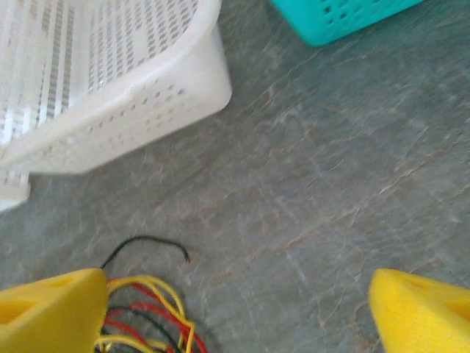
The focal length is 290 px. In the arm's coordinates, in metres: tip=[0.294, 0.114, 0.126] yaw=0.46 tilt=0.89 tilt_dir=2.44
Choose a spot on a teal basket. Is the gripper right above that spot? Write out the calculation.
Teal basket: pixel (345, 15)
Where the gripper would land: (314, 279)
Error right in the picture ≈ 0.045 m
Error up in the picture ≈ 0.174 m
Picture right, in the arm's axes = (cos(yaw), sin(yaw)) = (cos(0.46), sin(0.46)) = (0.896, 0.444)
Picture up, in the arm's axes = (-sin(yaw), cos(yaw)) = (-0.444, 0.896)
Move = error right · picture right + error up · picture up = 0.045 · (0.896, 0.444) + 0.174 · (-0.444, 0.896) = (-0.037, 0.176) m
Goal = tip + move = (0.294, 0.114) + (-0.037, 0.176) = (0.257, 0.290) m
Distance to move = √((-0.037)² + 0.176²) = 0.180 m
Lined up (within 0.02 m)? 0.180 ≥ 0.02, so no
